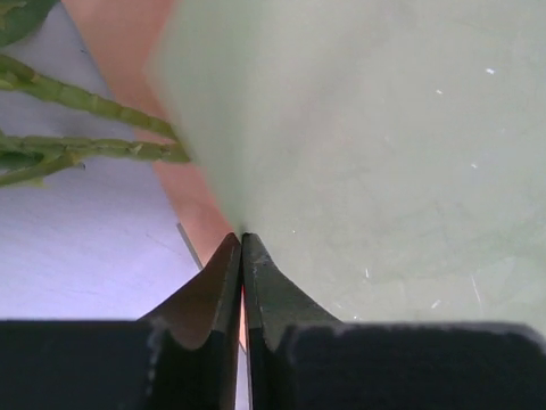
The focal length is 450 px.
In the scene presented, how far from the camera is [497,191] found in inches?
7.63

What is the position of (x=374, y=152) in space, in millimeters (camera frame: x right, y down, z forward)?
(37, -20, 166)

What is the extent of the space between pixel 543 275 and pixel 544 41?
0.385 ft

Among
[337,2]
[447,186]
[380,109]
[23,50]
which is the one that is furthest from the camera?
[447,186]

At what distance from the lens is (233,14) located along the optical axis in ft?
0.419

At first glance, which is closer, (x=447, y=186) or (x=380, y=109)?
(x=380, y=109)

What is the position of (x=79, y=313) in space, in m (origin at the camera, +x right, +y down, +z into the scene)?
(-0.078, 0.043, 0.175)

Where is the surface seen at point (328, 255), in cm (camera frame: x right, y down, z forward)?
(2.2, 2.0, 18.5)

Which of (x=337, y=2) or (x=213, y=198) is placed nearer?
(x=337, y=2)

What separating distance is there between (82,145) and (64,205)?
36 millimetres

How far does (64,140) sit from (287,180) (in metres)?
0.076

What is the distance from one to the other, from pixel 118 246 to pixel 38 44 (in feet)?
0.247

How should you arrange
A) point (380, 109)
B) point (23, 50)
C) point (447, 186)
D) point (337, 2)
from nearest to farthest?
point (23, 50)
point (337, 2)
point (380, 109)
point (447, 186)

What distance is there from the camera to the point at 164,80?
0.132 m

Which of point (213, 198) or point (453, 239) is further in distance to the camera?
point (453, 239)

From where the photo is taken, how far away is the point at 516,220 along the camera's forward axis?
20.4cm

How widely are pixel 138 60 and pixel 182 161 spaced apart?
0.036 meters

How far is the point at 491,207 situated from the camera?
197 millimetres

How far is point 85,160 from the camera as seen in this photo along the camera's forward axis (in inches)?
5.48

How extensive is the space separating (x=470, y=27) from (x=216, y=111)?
90mm

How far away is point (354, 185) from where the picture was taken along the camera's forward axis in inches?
6.72

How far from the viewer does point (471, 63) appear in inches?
6.28

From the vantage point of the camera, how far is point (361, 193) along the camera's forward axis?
174 mm
